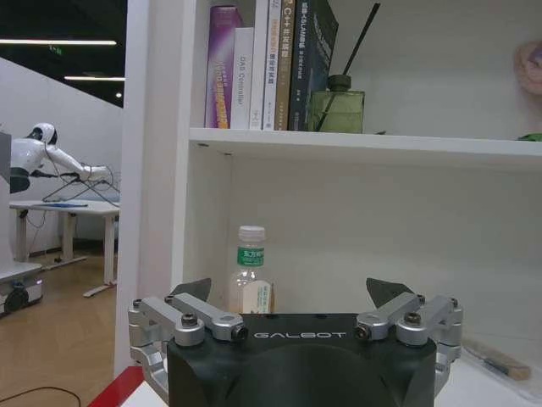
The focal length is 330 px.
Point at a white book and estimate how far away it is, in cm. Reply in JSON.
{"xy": [243, 34], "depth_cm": 52.3}
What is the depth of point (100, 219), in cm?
428.5
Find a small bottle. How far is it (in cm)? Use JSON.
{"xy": [345, 114], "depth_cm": 55.7}
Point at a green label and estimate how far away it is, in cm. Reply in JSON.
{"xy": [251, 258], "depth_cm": 49.7}
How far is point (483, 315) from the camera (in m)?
0.662
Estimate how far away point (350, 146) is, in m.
0.450
